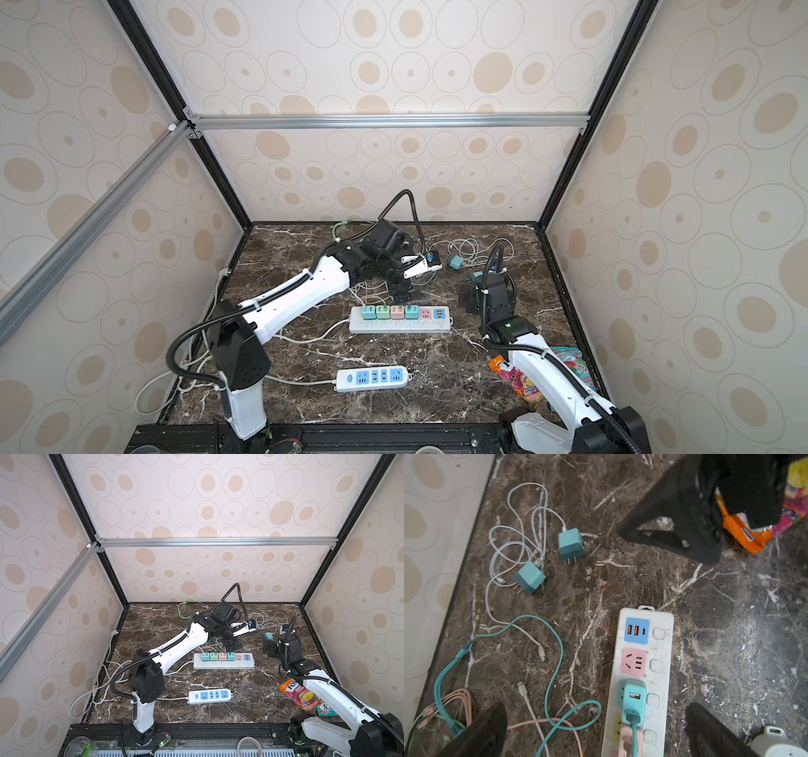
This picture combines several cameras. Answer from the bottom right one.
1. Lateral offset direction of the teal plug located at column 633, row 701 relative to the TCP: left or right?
right
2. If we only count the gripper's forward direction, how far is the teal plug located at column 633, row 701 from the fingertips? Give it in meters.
0.079m
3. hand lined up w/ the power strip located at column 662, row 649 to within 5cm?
no
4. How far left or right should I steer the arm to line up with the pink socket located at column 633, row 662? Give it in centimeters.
right by 5.5cm
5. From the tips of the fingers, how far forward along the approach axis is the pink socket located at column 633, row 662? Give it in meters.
0.137m
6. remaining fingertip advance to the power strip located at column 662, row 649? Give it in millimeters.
139mm
